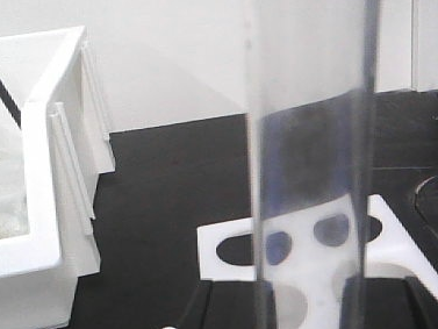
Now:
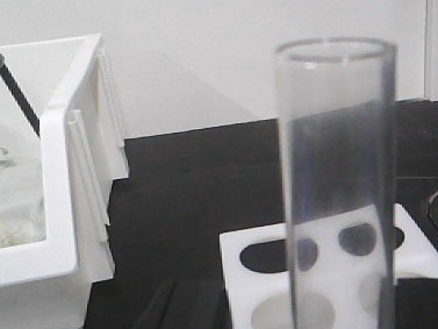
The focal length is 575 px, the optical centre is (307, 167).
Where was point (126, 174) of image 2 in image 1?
[112, 168]
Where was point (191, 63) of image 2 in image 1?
[176, 55]
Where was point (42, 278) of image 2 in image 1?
[25, 272]
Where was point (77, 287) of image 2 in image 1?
[61, 281]
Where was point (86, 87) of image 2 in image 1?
[69, 80]
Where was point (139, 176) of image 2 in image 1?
[126, 169]
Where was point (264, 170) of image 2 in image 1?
hidden
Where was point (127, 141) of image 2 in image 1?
[112, 134]
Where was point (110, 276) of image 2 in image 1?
[96, 269]
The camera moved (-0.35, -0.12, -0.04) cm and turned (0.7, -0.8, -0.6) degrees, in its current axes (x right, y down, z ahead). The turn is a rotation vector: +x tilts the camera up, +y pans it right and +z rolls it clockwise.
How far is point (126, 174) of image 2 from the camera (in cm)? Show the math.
Same point in image 1: (112, 168)
Lens distortion: small
With the camera's turn undone = (112, 168) rotated by (-0.7, 0.8, 0.6) degrees = (121, 173)
Shift in x = 121 − 126 = -5 px, too small to triangulate
Estimated depth ≈ 46.5 cm
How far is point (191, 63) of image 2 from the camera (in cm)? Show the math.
Same point in image 1: (176, 55)
Lens distortion: small
With the camera's turn undone = (176, 55) rotated by (-0.7, 0.8, 0.6) degrees = (186, 61)
Shift in x = 186 − 191 = -5 px, too small to triangulate
Estimated depth ≈ 53.2 cm
